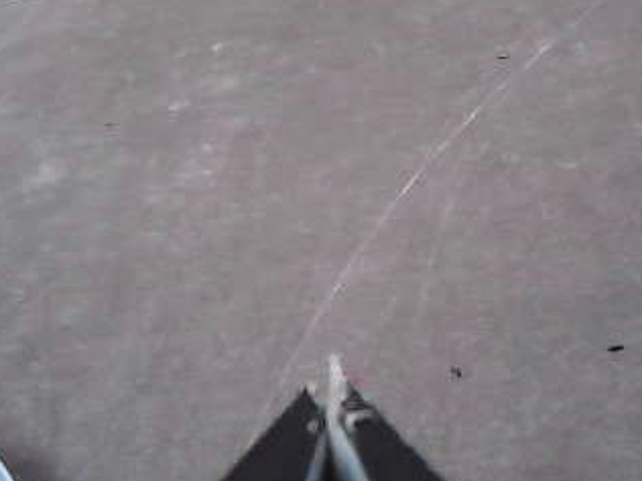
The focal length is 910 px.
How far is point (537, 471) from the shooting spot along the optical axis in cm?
26.7

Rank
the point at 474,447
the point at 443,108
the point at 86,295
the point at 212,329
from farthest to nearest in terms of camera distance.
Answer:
the point at 443,108 > the point at 86,295 > the point at 212,329 > the point at 474,447

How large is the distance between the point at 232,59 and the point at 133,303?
24.2cm

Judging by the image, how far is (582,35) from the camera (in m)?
0.507

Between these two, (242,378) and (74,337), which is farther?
(74,337)

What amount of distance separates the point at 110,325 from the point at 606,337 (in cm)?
18.6

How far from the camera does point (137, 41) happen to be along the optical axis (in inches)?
24.53

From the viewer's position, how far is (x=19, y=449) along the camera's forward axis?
1.031ft

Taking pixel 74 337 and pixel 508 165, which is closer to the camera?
pixel 74 337

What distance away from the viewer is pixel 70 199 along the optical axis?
1.482ft

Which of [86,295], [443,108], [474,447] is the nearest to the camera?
[474,447]

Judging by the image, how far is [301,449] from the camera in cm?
10.7

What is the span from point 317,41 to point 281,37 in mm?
30

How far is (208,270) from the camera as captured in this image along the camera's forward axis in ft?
1.246

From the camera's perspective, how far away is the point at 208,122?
1.633 feet

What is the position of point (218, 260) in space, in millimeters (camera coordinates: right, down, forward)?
(-43, 9, 386)

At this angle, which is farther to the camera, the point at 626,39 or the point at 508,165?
the point at 626,39

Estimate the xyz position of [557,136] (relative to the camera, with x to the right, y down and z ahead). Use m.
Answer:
(0.109, -0.048, 0.420)

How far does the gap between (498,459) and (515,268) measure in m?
0.093

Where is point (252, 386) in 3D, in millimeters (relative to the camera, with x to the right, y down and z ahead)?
(-24, 51, 318)

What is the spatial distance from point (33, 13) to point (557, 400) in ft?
1.880

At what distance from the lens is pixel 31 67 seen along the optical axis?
2.024 ft

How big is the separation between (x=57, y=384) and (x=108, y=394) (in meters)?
0.023
